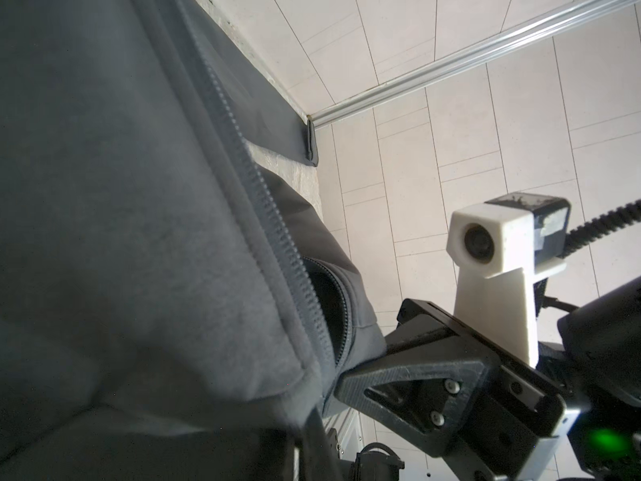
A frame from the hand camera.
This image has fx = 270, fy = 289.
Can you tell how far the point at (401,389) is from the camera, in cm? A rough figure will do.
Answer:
17 centimetres
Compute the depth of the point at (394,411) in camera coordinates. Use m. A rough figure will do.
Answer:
0.16 metres
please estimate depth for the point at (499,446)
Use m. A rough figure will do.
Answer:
0.15 metres
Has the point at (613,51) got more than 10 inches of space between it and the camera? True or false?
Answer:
true
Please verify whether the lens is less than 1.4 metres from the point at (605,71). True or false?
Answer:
true
